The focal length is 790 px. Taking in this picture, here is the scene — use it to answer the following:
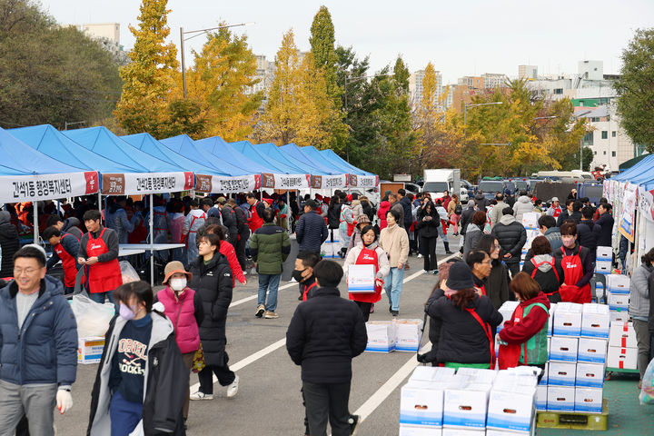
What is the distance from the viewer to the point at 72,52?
71000 millimetres

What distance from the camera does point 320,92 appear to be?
47281 mm

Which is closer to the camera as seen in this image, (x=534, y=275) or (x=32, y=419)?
(x=32, y=419)

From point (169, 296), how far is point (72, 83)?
50.4 metres

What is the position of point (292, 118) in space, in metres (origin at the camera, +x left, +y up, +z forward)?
(1.96, 5.57, 44.25)

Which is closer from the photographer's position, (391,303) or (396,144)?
(391,303)

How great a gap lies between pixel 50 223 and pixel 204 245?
5.39 metres

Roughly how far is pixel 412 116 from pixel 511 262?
57.3 meters

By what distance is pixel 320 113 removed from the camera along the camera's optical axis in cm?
4722

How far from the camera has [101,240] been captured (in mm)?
11523

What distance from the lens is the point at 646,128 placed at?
34844 millimetres

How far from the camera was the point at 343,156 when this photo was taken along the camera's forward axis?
56.3 m

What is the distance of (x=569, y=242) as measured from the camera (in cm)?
992

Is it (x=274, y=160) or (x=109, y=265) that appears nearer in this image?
(x=109, y=265)

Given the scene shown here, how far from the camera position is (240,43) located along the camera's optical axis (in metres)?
41.7

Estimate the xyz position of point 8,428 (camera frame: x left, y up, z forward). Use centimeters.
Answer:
(221, -146, 548)

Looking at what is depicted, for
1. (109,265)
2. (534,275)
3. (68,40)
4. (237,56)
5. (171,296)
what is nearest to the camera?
(171,296)

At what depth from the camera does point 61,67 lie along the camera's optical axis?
53.6 metres

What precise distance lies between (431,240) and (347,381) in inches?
540

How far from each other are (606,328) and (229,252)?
15.8 ft

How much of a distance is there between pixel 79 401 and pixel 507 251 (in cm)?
748

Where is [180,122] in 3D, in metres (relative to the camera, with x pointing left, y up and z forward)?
(5.85, 3.82, 31.48)

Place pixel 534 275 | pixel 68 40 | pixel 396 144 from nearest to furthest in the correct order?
pixel 534 275
pixel 396 144
pixel 68 40
